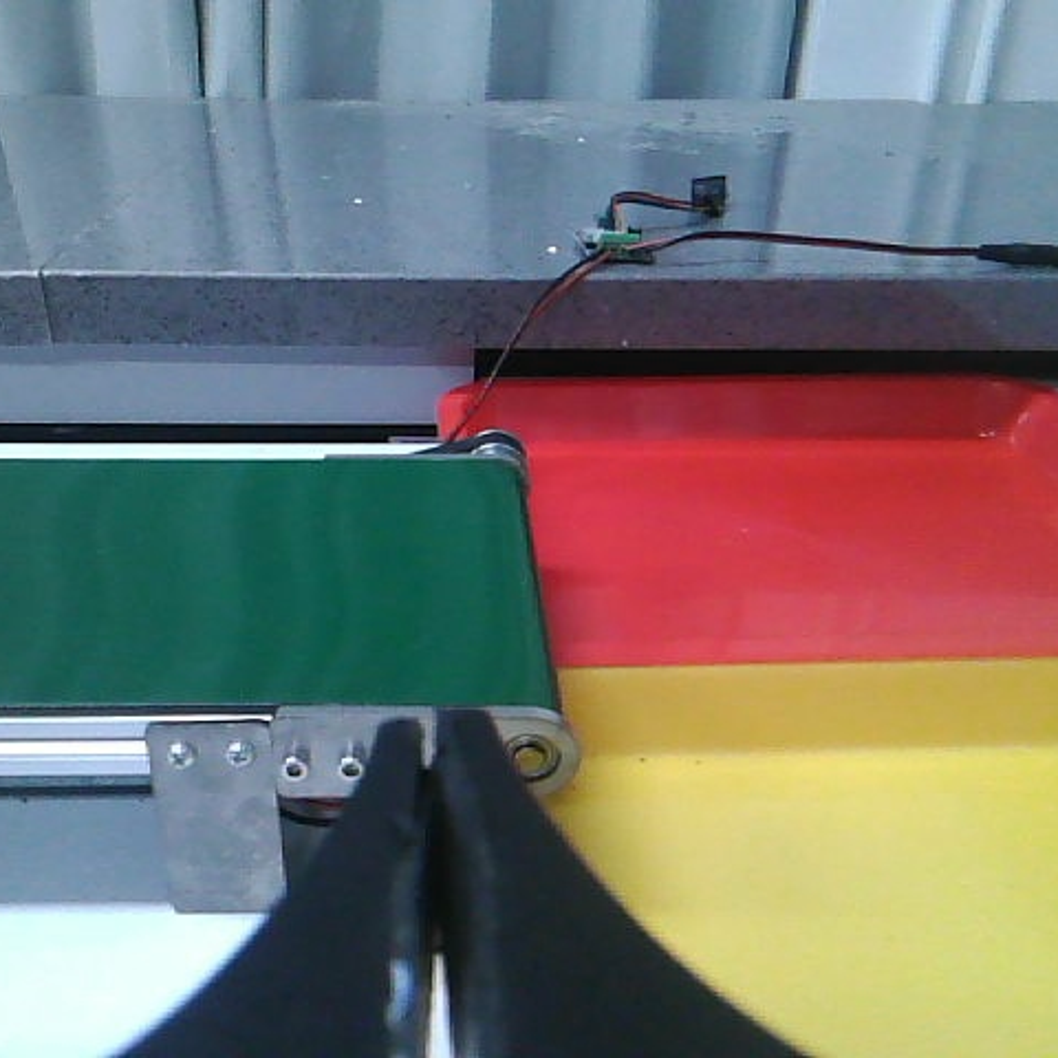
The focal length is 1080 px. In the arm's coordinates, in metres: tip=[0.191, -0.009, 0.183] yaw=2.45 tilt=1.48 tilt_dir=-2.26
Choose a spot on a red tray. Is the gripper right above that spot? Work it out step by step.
Red tray: pixel (787, 519)
Spot straight below the gripper: below the picture
Error right in the picture ≈ 0.160 m
Error up in the picture ≈ 0.369 m
Picture right, in the arm's axes = (cos(yaw), sin(yaw)) = (cos(2.45), sin(2.45)) = (-0.770, 0.638)
Picture up, in the arm's axes = (-sin(yaw), cos(yaw)) = (-0.638, -0.770)
Move = error right × picture right + error up × picture up = 0.160 × (-0.770, 0.638) + 0.369 × (-0.638, -0.770) = (-0.359, -0.182) m
Goal = tip + move = (0.191, -0.009) + (-0.359, -0.182) = (-0.168, -0.191) m
Distance to move = √((-0.359)² + (-0.182)²) = 0.402 m
Lined up (within 0.02 m)? 0.402 ≥ 0.02, so no
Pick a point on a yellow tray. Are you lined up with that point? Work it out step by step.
Yellow tray: pixel (873, 858)
Spot straight below the gripper: below the picture
Error right in the picture ≈ 0.126 m
Error up in the picture ≈ 0.160 m
Picture right, in the arm's axes = (cos(yaw), sin(yaw)) = (cos(2.45), sin(2.45)) = (-0.770, 0.638)
Picture up, in the arm's axes = (-sin(yaw), cos(yaw)) = (-0.638, -0.770)
Move = error right × picture right + error up × picture up = 0.126 × (-0.770, 0.638) + 0.160 × (-0.638, -0.770) = (-0.199, -0.043) m
Goal = tip + move = (0.191, -0.009) + (-0.199, -0.043) = (-0.008, -0.052) m
Distance to move = √((-0.199)² + (-0.043)²) = 0.204 m
Lined up (within 0.02 m)? 0.204 ≥ 0.02, so no
